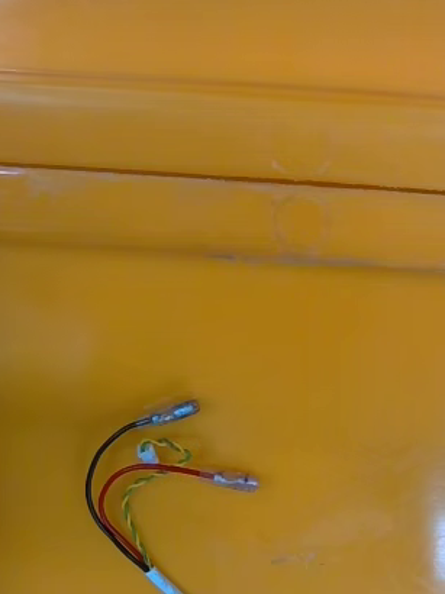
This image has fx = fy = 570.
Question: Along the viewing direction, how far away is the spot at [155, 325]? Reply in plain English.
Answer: Along the camera's viewing axis, the spot at [155, 325] is 7.7 in out.

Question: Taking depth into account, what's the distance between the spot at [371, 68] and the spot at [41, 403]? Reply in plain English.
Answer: Measured in 3D, the distance from the spot at [371, 68] to the spot at [41, 403] is 6.1 in.

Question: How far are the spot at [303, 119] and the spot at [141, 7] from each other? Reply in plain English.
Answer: Measured point to point, the spot at [303, 119] and the spot at [141, 7] are 3.3 in apart.

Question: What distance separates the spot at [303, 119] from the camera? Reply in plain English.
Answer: The camera sees the spot at [303, 119] at a depth of 4.3 in.

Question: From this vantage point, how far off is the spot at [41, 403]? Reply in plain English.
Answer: The camera is separated from the spot at [41, 403] by 8.2 in.

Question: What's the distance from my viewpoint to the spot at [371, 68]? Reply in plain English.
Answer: The range from the camera to the spot at [371, 68] is 6.5 in.

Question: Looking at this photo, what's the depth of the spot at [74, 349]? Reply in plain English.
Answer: The spot at [74, 349] sits 7.9 in from the camera.

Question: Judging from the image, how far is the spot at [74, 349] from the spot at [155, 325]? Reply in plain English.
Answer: Between the spot at [74, 349] and the spot at [155, 325], the distance is 1.2 in.

